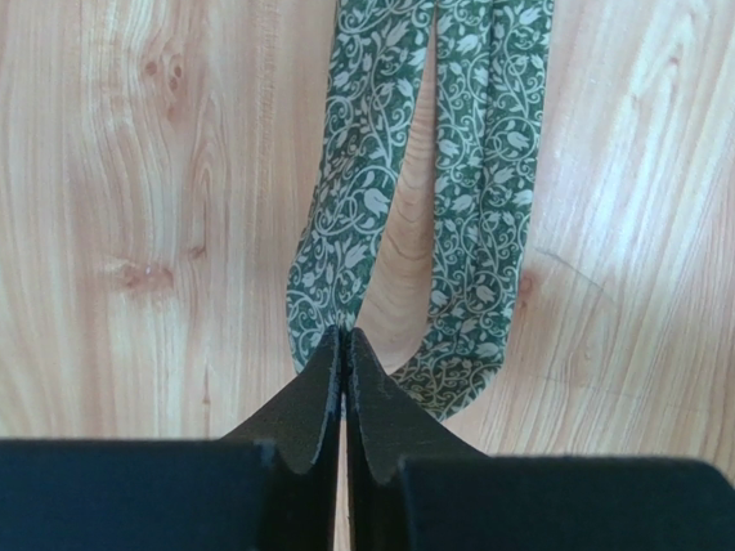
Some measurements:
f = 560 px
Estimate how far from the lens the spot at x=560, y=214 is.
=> roughly 22.6 cm
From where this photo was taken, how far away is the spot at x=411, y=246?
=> roughly 23.6 cm
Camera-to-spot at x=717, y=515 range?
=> roughly 3.2 cm
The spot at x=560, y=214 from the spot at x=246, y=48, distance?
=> roughly 14.1 cm
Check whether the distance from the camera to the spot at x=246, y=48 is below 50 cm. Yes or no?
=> yes
